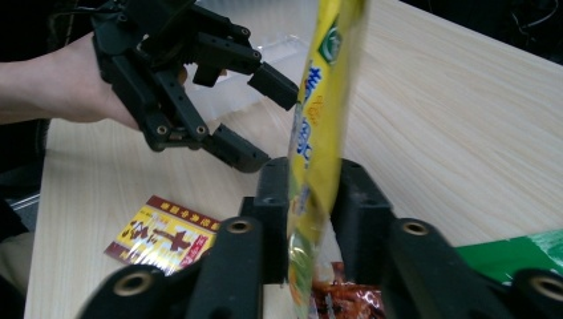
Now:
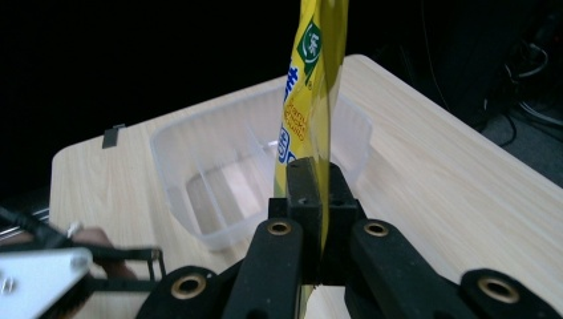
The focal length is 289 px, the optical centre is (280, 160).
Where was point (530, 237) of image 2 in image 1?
[507, 94]
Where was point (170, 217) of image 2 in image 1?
hidden
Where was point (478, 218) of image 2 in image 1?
[456, 86]
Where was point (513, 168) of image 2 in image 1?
[495, 47]
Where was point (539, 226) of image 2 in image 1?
[517, 86]
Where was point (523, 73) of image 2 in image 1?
[533, 22]
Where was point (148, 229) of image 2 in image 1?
hidden
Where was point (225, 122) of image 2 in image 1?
hidden
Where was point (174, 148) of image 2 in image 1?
hidden
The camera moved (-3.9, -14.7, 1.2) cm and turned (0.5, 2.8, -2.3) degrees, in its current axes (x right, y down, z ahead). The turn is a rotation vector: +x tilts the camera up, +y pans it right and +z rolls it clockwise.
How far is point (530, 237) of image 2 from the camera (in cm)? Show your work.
Match in image 1: (507, 94)
Lens distortion: small
With the camera's turn undone = (507, 94) rotated by (-0.5, -2.8, 2.3) degrees = (487, 108)
Parallax in y = 108 - 237 = -129 px
Pixels from centre = 108 - 160 = -52 px
Depth = (focal length × move down - pixels from centre × move ahead) / parallax = (289 × (-14.7) - (-52) × 1.2) / (-129) = (-4248.3 - (-62.4)) / (-129) = -4185.9 / (-129) = 32.4 cm
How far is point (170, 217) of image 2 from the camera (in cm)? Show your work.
Match in image 1: hidden, so can't triangulate
Depth ≈ 36.6 cm
